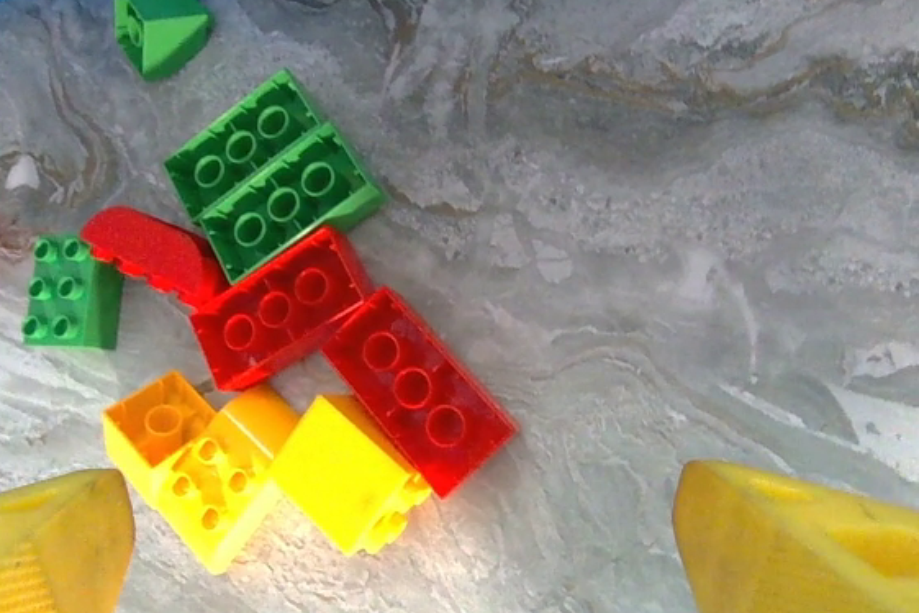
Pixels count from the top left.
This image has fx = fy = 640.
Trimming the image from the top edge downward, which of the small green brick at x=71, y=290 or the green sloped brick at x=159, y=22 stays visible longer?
the small green brick
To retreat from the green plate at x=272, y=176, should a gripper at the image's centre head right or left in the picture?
right
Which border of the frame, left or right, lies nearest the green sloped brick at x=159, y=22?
left
